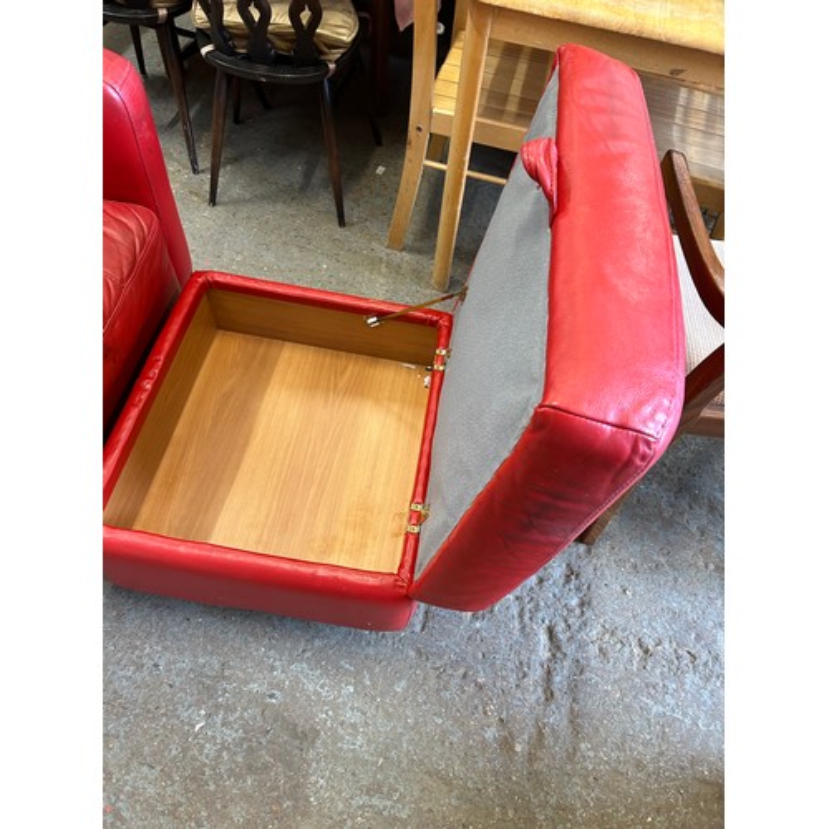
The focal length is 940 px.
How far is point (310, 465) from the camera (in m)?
1.540
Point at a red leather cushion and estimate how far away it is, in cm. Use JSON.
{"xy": [131, 294], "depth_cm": 145.1}
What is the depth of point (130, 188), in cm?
152.2
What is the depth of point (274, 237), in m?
2.138
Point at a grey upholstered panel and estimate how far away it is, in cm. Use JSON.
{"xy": [496, 349], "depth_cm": 112.8}
